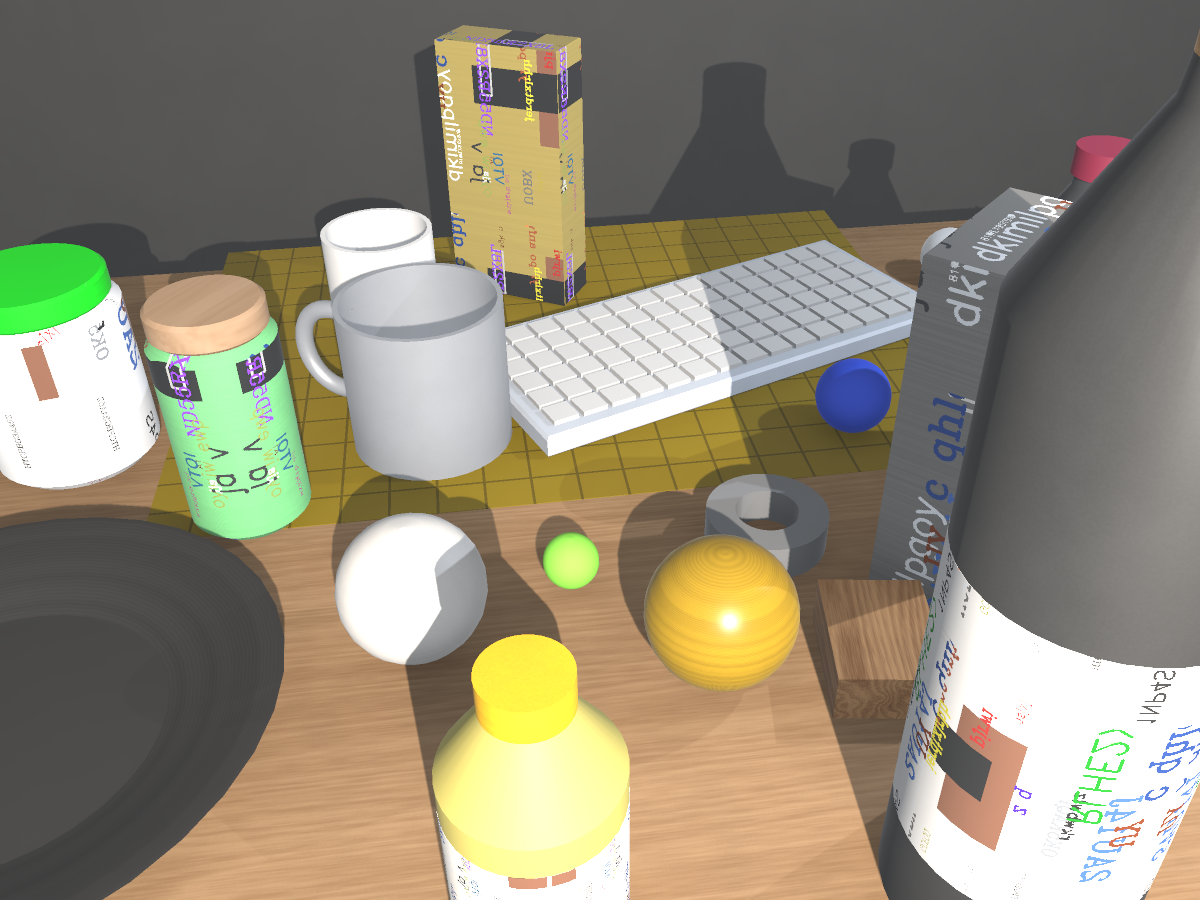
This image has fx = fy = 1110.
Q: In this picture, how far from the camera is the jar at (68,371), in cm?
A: 56.8 centimeters, roughly.
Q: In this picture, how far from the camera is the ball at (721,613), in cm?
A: 44.2 centimeters, roughly.
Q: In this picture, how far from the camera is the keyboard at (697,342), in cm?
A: 69.7 centimeters, roughly.
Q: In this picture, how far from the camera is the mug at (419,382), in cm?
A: 57.4 centimeters, roughly.
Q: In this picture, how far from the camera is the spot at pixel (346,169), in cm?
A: 110.1 centimeters, roughly.
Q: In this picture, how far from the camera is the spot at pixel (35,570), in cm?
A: 53.5 centimeters, roughly.
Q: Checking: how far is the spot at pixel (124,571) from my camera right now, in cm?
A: 53.3 centimeters.
